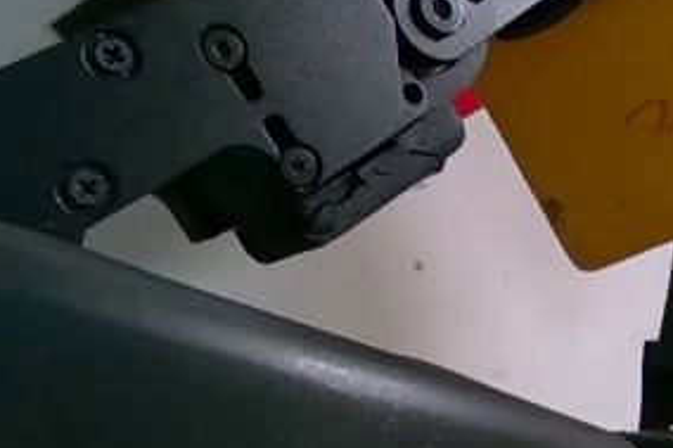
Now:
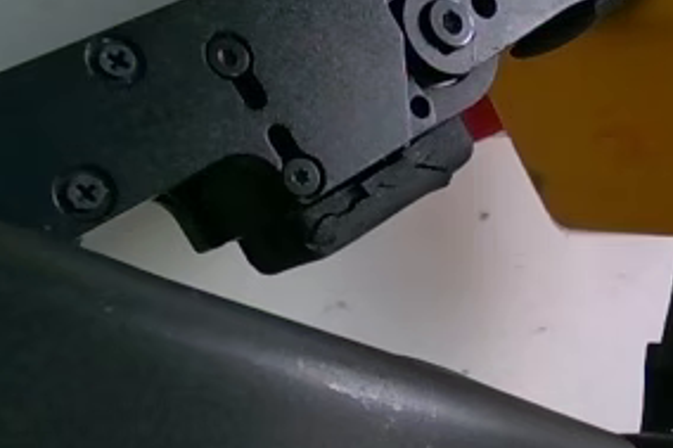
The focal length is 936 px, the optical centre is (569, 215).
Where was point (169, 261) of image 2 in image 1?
hidden
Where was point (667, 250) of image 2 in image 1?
[610, 281]
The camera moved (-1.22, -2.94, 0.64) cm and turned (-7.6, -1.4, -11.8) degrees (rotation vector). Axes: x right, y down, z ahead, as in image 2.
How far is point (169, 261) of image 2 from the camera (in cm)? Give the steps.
Same point in image 1: hidden, so can't triangulate
Depth by eye ≈ 19.7 cm
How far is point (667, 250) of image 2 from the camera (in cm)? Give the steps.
Same point in image 1: (610, 281)
Lens distortion: small
Without the rotation = (610, 281) rotated by (7.6, 1.4, 11.8) degrees = (631, 167)
Shift in y = 167 − 250 = -83 px
Pixels from centre = 167 − 215 = -48 px
Depth = (focal length × move down − pixels from centre × move ahead) / shift = (936 × (-2.94) − (-48) × 0.64) / (-83) = (-2751.84 − (-30.72)) / (-83) = -2721.12 / (-83) = 32.8 cm
